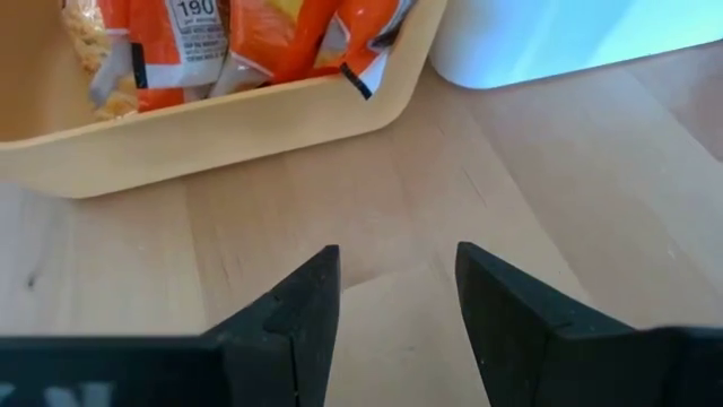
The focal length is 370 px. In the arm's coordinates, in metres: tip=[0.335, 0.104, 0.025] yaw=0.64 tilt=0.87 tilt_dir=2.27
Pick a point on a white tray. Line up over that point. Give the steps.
White tray: at (542, 46)
Spot straight below the gripper: (396, 298)
Gap right in the picture ≈ 0.070 m
Gap up in the picture ≈ 0.106 m
Picture right, in the arm's axes = (cos(yaw), sin(yaw)) = (cos(0.64), sin(0.64)) = (0.802, 0.597)
Picture up, in the arm's axes = (-sin(yaw), cos(yaw)) = (-0.597, 0.802)
Move = gap right × picture right + gap up × picture up = 0.070 × (0.802, 0.597) + 0.106 × (-0.597, 0.802) = (-0.007, 0.127) m
Goal = tip + move = (0.335, 0.104) + (-0.007, 0.127) = (0.328, 0.231) m
Length of the move = √((-0.007)² + 0.127²) = 0.127 m
Lined up to begin with (within 0.02 m)? 0.127 ≥ 0.02, so no
